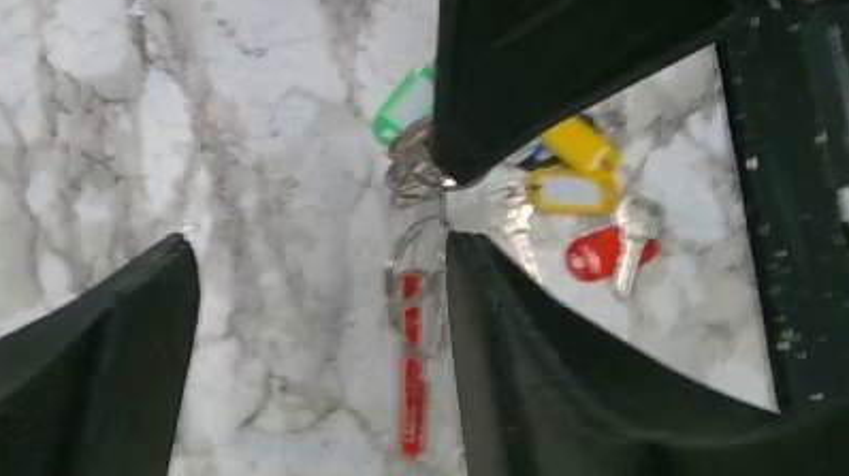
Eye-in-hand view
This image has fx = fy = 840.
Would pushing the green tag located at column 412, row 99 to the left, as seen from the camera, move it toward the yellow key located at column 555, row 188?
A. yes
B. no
B
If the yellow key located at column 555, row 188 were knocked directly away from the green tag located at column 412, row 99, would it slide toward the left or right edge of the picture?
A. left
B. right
B
